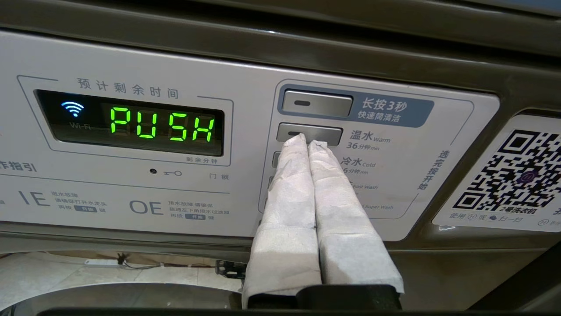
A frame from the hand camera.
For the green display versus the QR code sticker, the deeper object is the QR code sticker.
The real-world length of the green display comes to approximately 7.1 centimeters.
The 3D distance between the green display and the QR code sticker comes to 18.5 centimeters.
